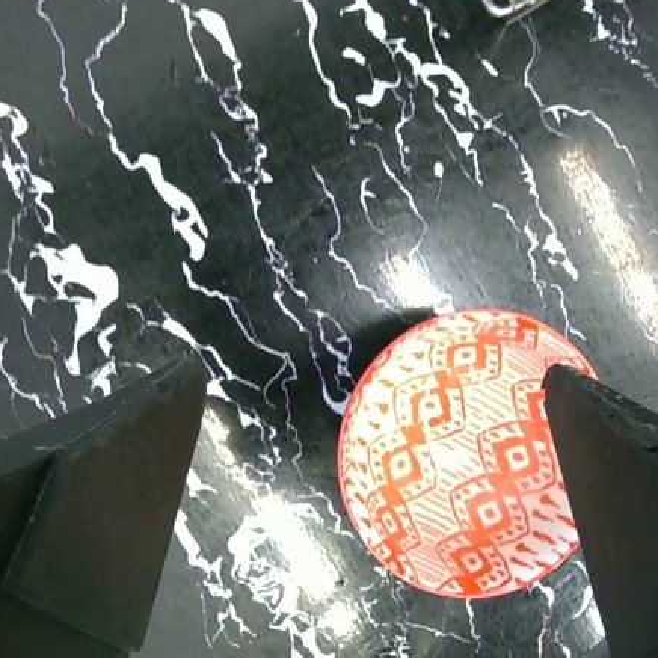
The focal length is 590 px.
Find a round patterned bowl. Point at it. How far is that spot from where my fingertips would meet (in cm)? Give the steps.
Where the fingertips would meet: pixel (376, 377), depth ≈ 14.9 cm
Round patterned bowl: pixel (453, 492), depth ≈ 25.5 cm
Ahead = object depth − fingertip depth = 25.5 − 14.9 = 10.6 cm
Right of the fingertips ≈ 3.2 cm
Down from the fingertips ≈ 6.4 cm
Distance = √(ahead² + right² + down²) = √(10.6² + 3.2² + 6.4²) = 12.8 cm
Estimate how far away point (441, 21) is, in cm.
29.3
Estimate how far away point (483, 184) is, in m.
0.30
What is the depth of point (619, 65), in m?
0.31
